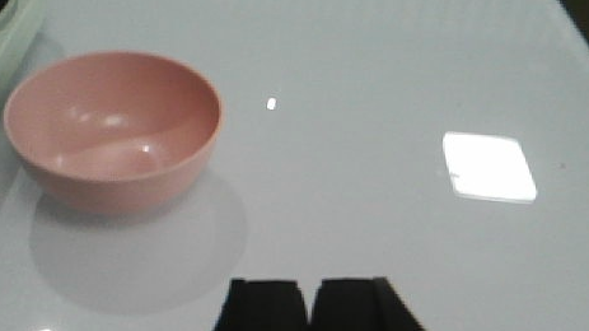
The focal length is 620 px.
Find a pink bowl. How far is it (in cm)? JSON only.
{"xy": [113, 130], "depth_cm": 43.8}
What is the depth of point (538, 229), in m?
0.457
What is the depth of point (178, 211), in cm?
42.3
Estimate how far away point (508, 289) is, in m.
0.410
